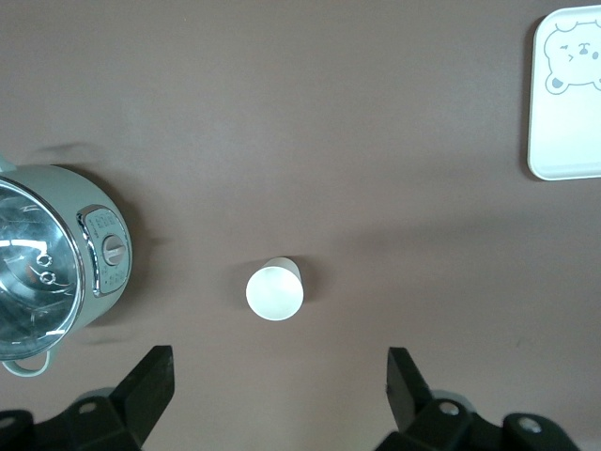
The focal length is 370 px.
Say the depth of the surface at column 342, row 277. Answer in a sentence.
From the viewpoint of this photo, the surface at column 342, row 277 is 56.4 cm away.
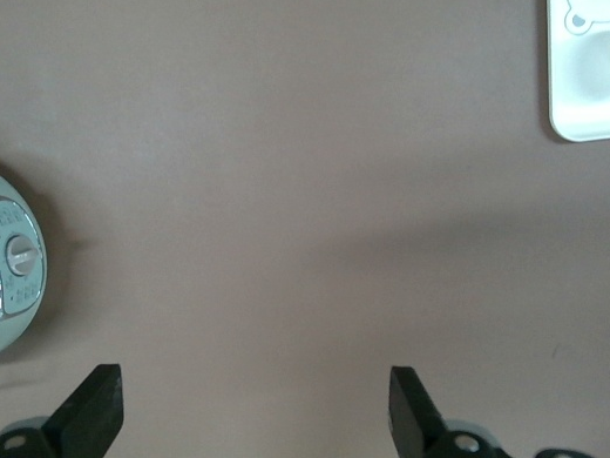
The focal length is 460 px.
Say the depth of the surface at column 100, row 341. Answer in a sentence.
From the viewpoint of this photo, the surface at column 100, row 341 is 54.4 cm away.
